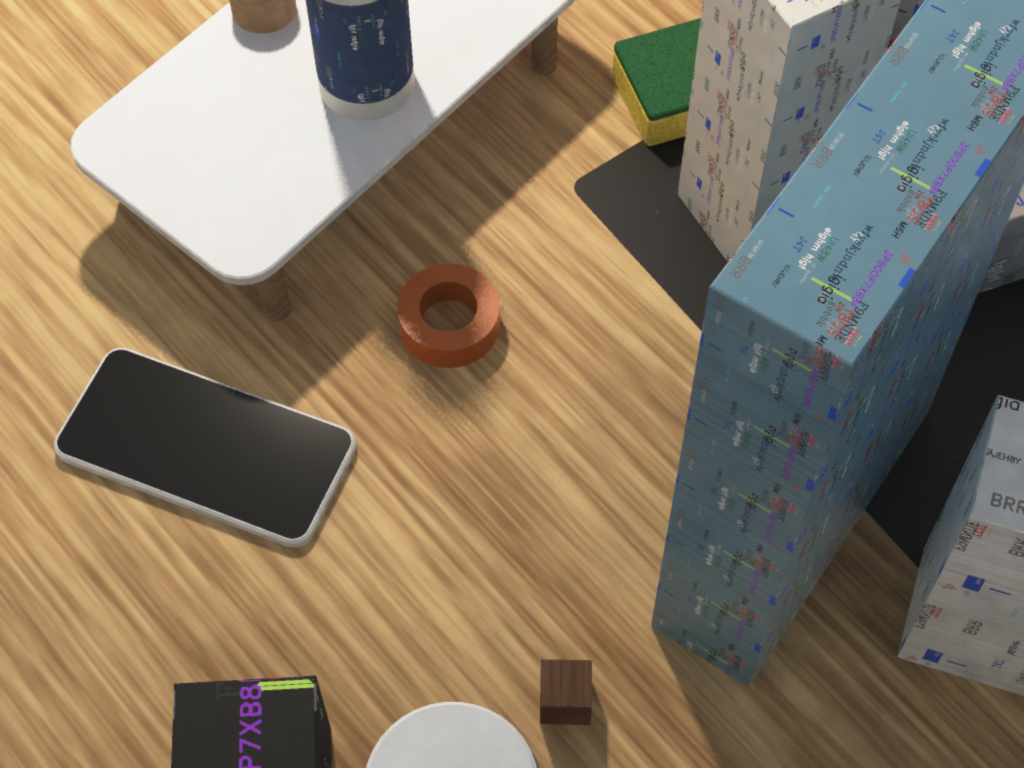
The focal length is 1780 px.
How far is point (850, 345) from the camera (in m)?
0.61
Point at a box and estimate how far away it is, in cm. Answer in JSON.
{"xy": [840, 328], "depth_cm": 61.6}
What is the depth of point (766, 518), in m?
0.73
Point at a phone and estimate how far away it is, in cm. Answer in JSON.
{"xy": [206, 446], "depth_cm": 94.5}
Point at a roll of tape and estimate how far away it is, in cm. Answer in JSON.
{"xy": [444, 289], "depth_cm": 99.0}
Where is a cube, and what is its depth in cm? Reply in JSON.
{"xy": [566, 692], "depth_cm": 86.0}
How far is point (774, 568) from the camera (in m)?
0.77
